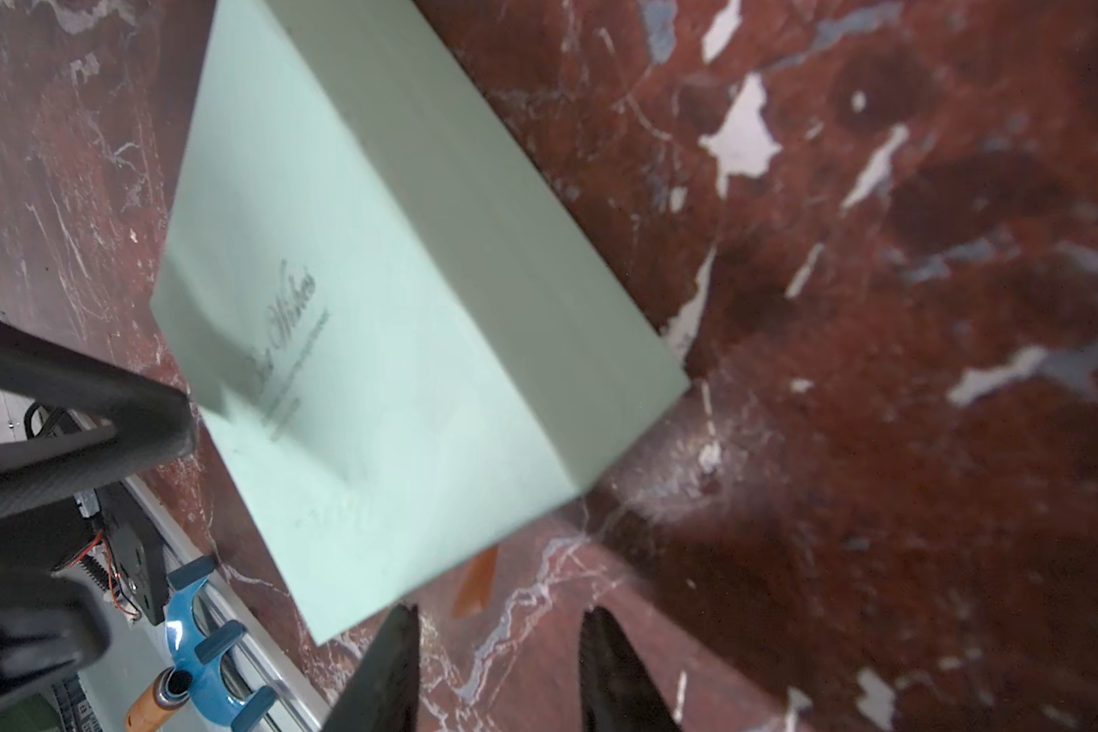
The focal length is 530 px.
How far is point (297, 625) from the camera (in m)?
0.215
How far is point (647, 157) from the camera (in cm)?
8.4
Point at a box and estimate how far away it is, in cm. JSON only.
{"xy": [425, 361], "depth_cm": 7.2}
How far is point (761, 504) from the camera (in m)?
0.085
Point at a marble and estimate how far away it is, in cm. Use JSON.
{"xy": [879, 97], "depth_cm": 6.5}
